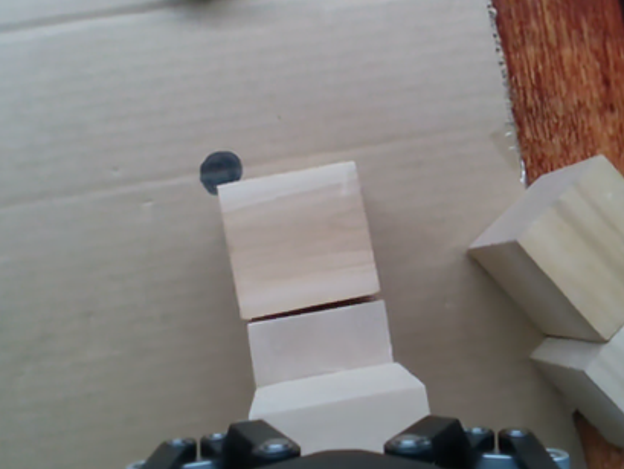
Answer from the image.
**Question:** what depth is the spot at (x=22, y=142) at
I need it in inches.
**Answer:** Roughly 14.1 in

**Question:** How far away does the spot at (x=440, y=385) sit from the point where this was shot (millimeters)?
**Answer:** Roughly 350 mm

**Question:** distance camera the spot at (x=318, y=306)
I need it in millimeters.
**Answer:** Roughly 294 mm

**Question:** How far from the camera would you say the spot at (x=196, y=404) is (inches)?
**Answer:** Roughly 13.7 in

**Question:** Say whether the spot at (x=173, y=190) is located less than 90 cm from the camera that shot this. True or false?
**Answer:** True

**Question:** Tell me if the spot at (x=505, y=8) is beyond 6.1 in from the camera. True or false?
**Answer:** True

